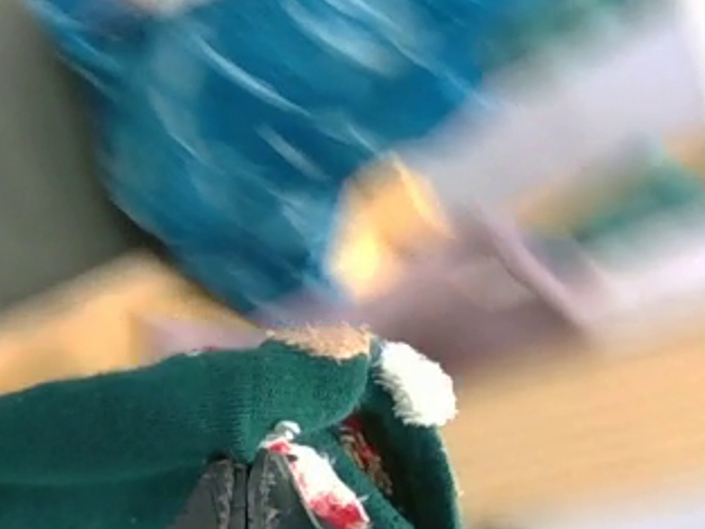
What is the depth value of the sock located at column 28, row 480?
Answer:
Roughly 5.3 in.
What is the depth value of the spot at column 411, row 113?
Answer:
Roughly 18.1 in.
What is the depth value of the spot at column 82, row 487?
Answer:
Roughly 5.4 in.
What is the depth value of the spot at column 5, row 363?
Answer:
Roughly 17.9 in.
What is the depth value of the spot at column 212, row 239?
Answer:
Roughly 21.2 in.
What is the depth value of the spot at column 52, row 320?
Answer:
Roughly 19.4 in.
